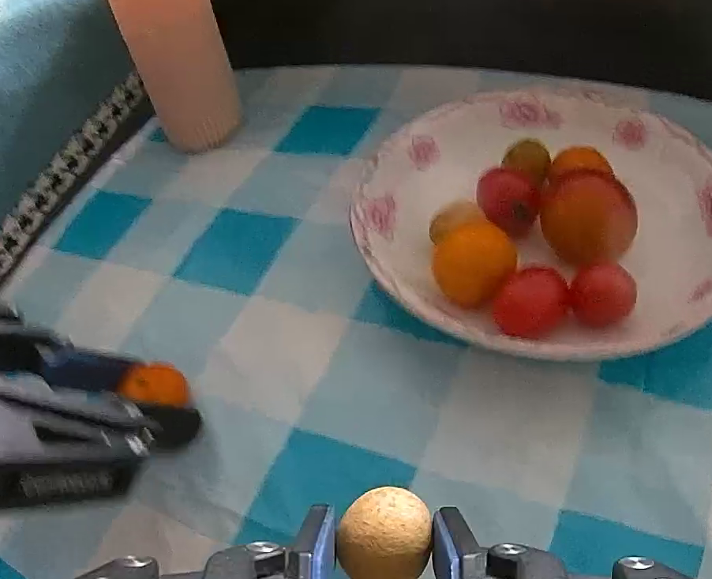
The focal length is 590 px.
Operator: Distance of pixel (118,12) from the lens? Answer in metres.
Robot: 0.312 m.
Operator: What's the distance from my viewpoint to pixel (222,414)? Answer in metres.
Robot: 0.246 m.
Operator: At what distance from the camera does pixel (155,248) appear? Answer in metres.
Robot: 0.331 m.
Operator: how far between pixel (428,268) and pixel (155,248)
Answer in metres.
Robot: 0.165 m.
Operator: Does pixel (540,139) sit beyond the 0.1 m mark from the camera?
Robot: Yes.
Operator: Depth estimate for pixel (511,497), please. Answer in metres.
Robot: 0.196 m.
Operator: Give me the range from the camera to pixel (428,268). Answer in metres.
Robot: 0.263 m.
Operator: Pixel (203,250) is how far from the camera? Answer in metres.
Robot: 0.321 m.
